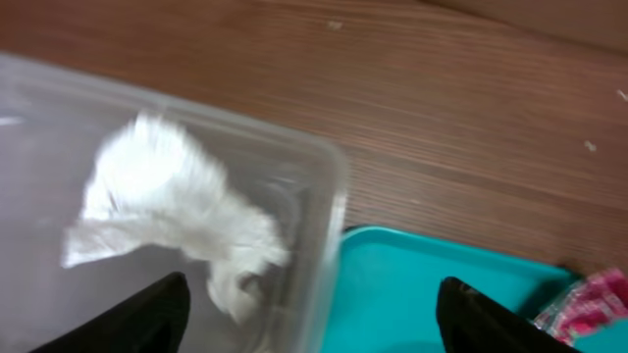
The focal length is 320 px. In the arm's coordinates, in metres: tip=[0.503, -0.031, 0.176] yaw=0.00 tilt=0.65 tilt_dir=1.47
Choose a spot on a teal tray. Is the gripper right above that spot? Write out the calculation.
Teal tray: pixel (397, 263)
Going straight down, the gripper lands at: (296, 256)
Gap right in the picture: about 0.088 m
Gap up in the picture: about -0.006 m
Picture right, in the arm's axes = (cos(yaw), sin(yaw)) = (cos(0.00), sin(0.00)) = (1.000, 0.000)
Picture up, in the arm's axes = (-sin(yaw), cos(yaw)) = (0.000, 1.000)
Move = gap right * picture right + gap up * picture up = 0.088 * (1.000, 0.000) + (-0.006) * (0.000, 1.000) = (0.088, -0.006) m
Goal = tip + move = (0.503, -0.031) + (0.088, -0.006) = (0.591, -0.037) m
Length of the move = sqrt(0.088^2 + (-0.006)^2) = 0.088 m
Lined up (within 0.02 m)? 0.088 >= 0.02, so no
